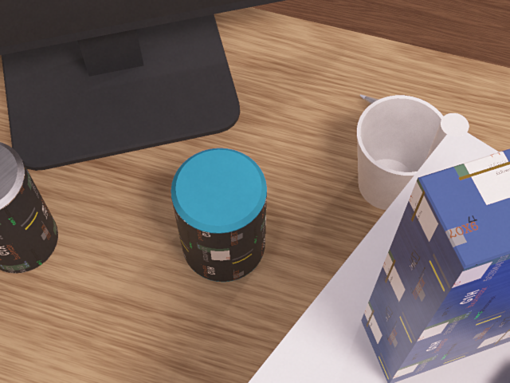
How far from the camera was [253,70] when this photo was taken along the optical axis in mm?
769

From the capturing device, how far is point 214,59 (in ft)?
2.504

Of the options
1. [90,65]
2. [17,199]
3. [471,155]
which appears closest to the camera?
[471,155]

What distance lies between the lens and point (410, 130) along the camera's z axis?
0.677 metres

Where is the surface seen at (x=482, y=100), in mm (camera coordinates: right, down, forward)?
(225, -90, 753)

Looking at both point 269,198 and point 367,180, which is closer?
point 367,180

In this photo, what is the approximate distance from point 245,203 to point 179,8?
0.214 meters

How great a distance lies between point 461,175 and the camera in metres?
0.274

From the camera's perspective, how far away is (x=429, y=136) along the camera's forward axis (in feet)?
2.177

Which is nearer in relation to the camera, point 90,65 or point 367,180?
point 367,180

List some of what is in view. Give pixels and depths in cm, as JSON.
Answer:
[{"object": "cup", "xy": [393, 145], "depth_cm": 70.0}, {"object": "monitor", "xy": [113, 76], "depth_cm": 75.3}]

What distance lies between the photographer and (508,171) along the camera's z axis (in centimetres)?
27.5

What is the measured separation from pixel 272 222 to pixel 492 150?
0.261 m

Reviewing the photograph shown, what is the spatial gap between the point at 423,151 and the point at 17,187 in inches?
13.71

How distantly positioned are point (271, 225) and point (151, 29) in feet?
0.817

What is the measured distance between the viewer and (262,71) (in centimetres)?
76.9

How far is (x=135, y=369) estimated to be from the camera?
0.628 meters

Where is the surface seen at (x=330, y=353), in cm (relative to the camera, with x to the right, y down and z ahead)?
(4.1, 8.8, 41.1)
